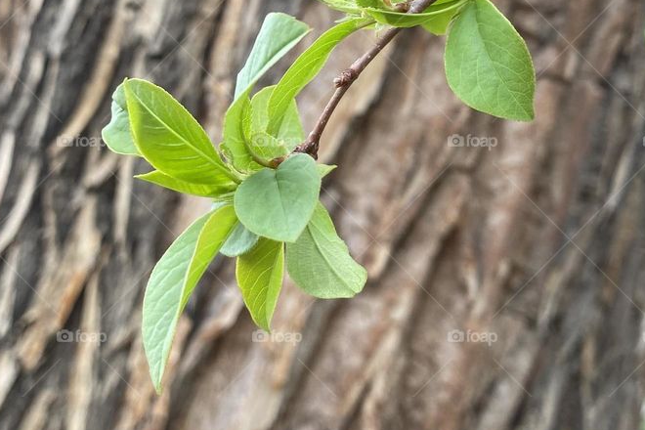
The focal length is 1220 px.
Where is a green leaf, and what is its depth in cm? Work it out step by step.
Position in the image: (178, 284)
Edges: (150, 377), (222, 205)
Apparent size = √((222 − 150)² + (377 − 205)²) = 186 px
True size ≈ 4.2 cm
Depth = focal length × true size / apparent size = 1220 × 4.2 / 186 = 27.5 cm
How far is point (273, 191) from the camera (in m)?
0.271
